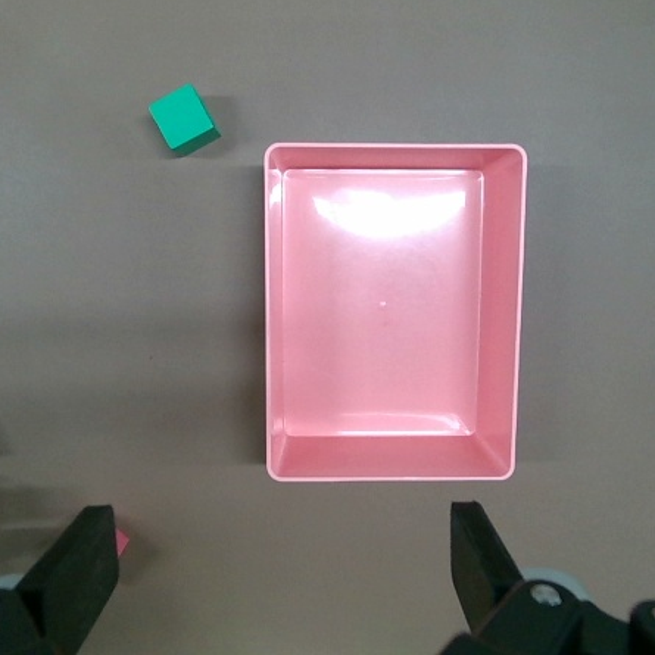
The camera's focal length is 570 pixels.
1. What's the offset between my fingertips and the pink tray at x=510, y=318, per axis of my own frame? Tell me briefly.
Shift 198 millimetres right, 0 millimetres up and 390 millimetres forward.
